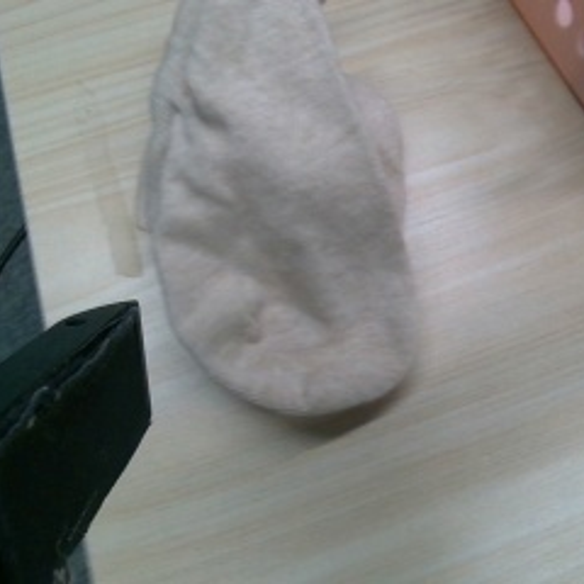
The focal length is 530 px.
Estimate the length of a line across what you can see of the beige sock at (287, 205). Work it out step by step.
True size: about 9.6 cm
Opposite edges: (139, 218), (405, 196)
Size in the image = sqrt((405 - 139)^2 + (218 - 196)^2) = 267 px
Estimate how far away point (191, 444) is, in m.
0.166
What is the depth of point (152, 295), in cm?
18.2
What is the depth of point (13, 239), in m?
0.871
